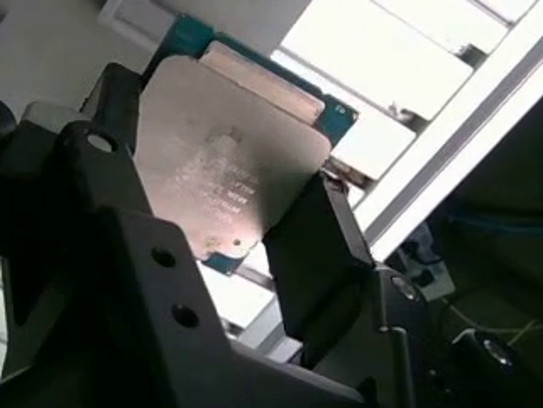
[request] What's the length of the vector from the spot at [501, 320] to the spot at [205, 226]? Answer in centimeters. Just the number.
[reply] 150.2
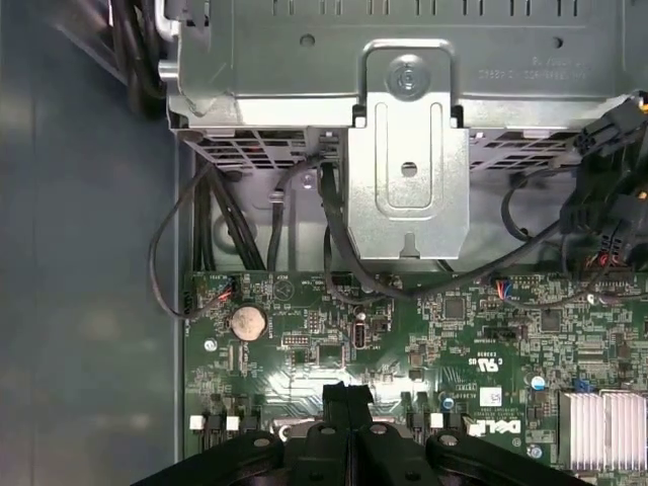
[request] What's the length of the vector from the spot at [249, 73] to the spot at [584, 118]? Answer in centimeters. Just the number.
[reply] 13.8
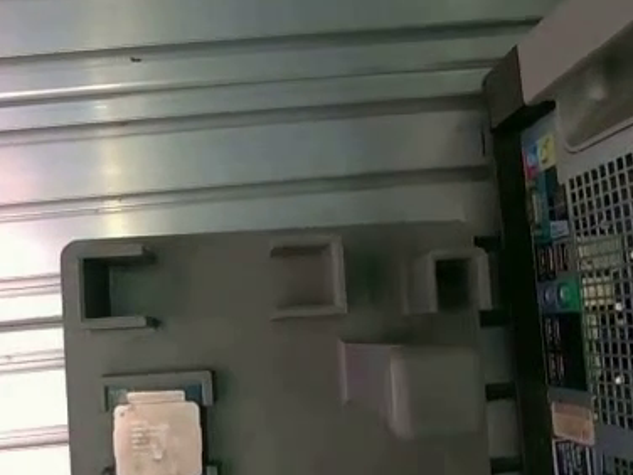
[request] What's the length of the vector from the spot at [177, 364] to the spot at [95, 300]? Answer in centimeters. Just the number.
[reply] 5.4
